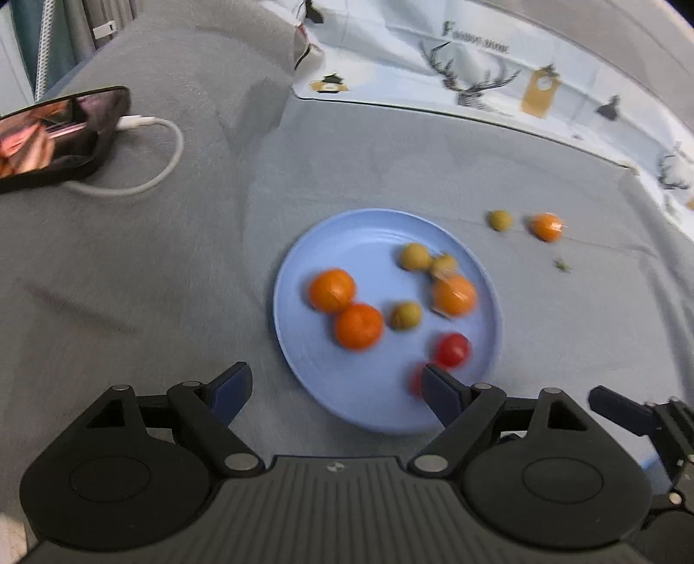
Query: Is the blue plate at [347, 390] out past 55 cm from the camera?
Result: No.
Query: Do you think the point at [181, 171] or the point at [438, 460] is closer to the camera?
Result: The point at [438, 460].
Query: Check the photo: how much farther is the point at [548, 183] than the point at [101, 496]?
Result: Approximately 35.1 cm.
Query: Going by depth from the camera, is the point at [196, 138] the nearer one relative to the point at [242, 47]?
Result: Yes.
